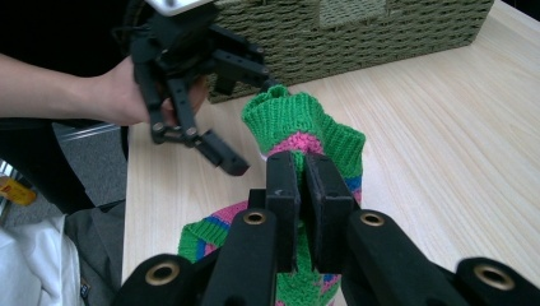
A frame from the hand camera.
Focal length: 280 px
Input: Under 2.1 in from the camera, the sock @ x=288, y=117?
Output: No
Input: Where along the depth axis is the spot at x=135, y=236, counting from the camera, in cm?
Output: 26.3 cm
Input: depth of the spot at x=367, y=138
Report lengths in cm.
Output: 30.6 cm
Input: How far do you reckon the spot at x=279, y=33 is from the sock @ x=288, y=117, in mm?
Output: 213 mm
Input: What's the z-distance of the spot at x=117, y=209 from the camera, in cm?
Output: 39.0 cm
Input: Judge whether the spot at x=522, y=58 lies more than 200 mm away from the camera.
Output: Yes
